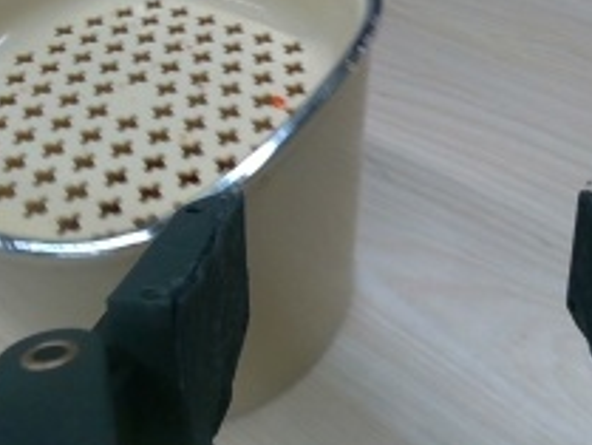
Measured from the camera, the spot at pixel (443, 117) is 33.4 cm away.
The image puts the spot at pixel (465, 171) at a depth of 30.8 cm.
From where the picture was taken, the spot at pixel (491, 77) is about 35.0 cm away.
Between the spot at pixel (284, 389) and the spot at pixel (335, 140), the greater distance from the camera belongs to the spot at pixel (284, 389).
